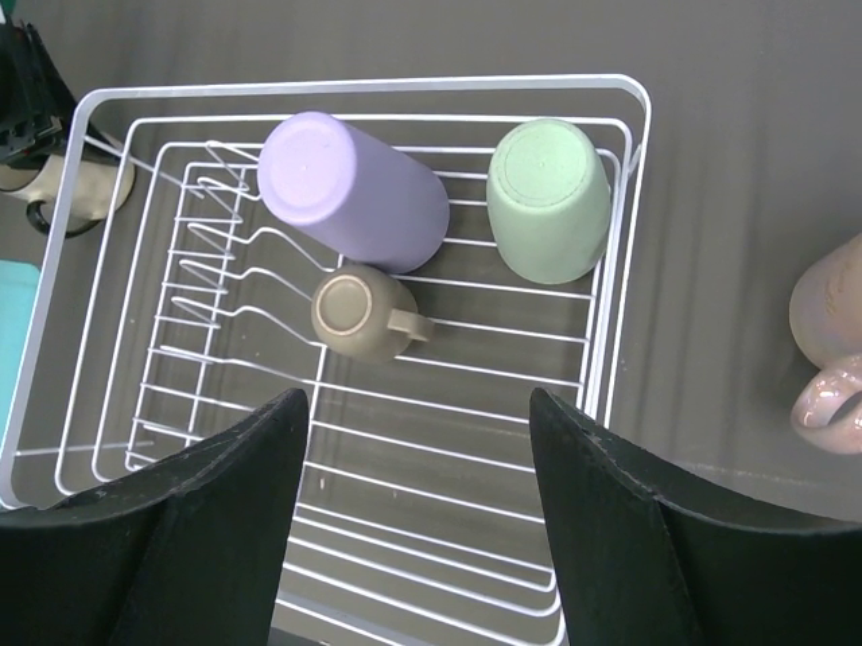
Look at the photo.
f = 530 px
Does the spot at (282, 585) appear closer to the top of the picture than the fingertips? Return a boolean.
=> False
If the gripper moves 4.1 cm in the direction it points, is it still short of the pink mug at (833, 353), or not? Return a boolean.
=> True
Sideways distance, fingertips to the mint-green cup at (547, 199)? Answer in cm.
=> 6.2 to the right
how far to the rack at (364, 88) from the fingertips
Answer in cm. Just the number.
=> 23.4
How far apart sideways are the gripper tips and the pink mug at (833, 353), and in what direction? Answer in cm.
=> 22.6 to the right
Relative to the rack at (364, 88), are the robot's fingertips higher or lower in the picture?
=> Lower
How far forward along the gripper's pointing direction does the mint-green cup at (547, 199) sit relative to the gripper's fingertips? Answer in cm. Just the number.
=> 13.8
